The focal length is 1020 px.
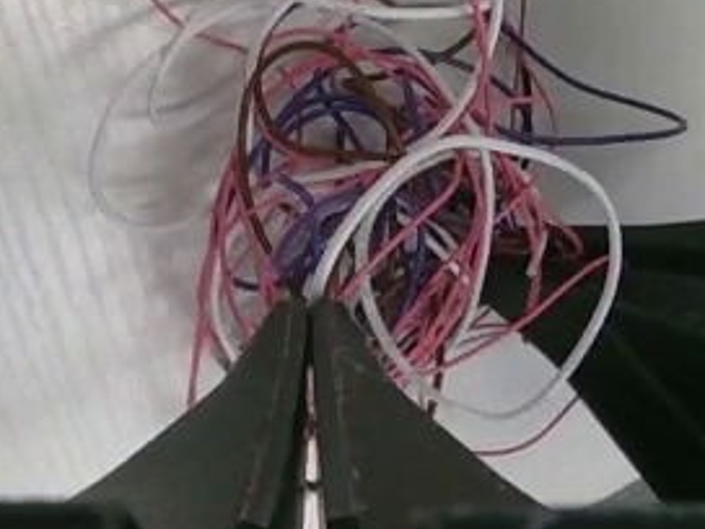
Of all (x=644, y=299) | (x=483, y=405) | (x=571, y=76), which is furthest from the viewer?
(x=483, y=405)

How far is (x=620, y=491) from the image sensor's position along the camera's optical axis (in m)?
0.34

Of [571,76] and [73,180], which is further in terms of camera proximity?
[571,76]

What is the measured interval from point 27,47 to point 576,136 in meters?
0.15

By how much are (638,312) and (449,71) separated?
74 millimetres

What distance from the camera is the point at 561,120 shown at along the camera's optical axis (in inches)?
10.86

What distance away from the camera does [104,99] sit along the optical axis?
0.21 meters

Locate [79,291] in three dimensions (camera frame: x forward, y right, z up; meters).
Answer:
(0.221, -0.063, -0.006)

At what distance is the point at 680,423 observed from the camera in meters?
0.23

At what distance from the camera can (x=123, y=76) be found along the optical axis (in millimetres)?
211

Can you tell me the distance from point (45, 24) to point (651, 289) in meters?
0.15

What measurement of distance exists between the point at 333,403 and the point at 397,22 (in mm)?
155

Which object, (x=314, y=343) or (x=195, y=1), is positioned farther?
(x=195, y=1)

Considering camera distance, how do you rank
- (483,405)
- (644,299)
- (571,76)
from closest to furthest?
(644,299) < (571,76) < (483,405)

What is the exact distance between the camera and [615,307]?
23.4 cm

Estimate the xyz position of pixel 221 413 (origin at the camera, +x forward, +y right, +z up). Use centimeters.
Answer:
(9.7, -1.3, -1.5)

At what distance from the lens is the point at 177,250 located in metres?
0.23

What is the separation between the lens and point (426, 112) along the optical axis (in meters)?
0.23

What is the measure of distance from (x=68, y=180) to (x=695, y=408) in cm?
14.8

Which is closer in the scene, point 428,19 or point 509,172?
point 509,172

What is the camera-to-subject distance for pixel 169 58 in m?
0.21

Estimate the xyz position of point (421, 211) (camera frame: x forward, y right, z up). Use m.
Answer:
(0.207, 0.013, 0.011)
